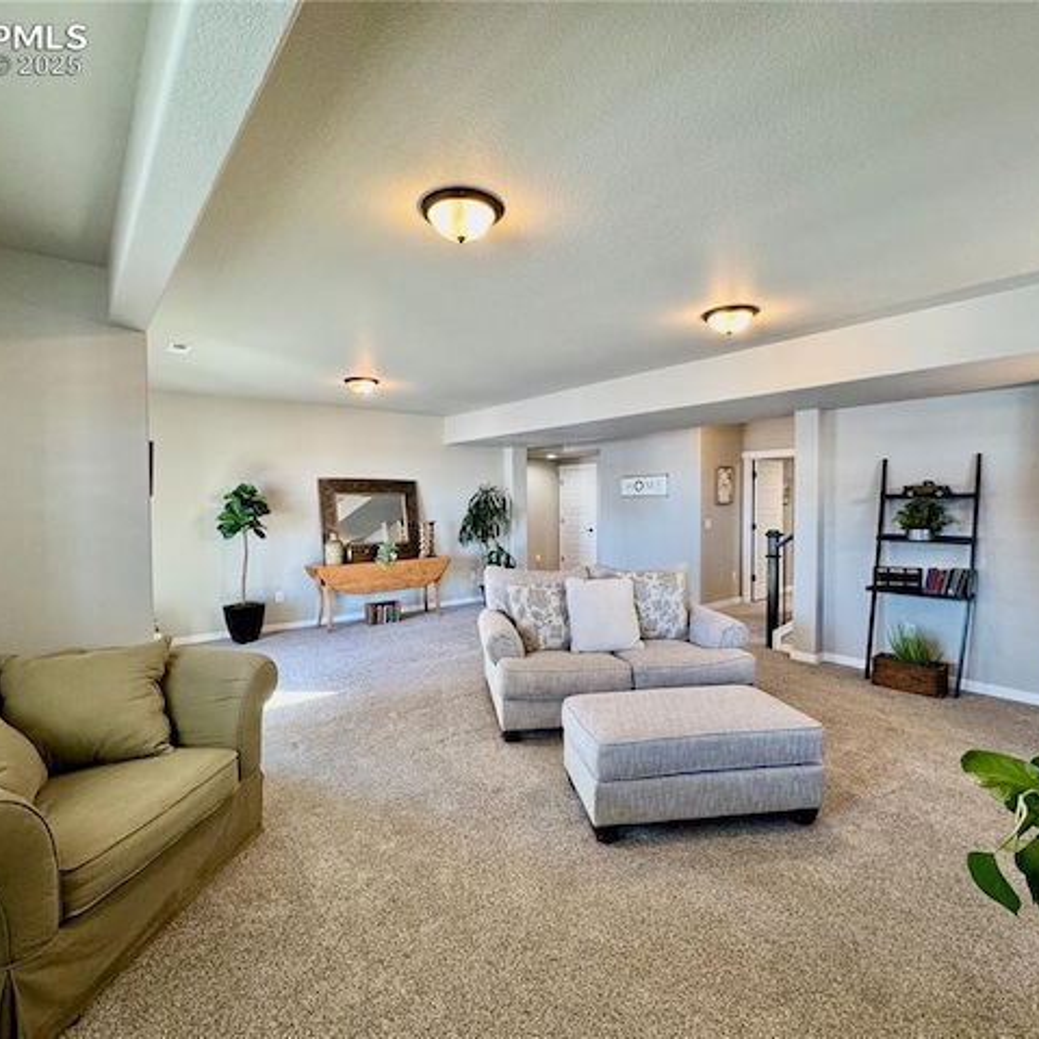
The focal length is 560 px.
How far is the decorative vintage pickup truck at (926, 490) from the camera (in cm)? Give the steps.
Opposite edges: (902, 489), (951, 489)
True size ≈ 35.2 cm
Apparent size = 951 - 902 = 49 px
Depth = focal length * true size / apparent size = 560 * 35.2 / 49 = 402.3 cm
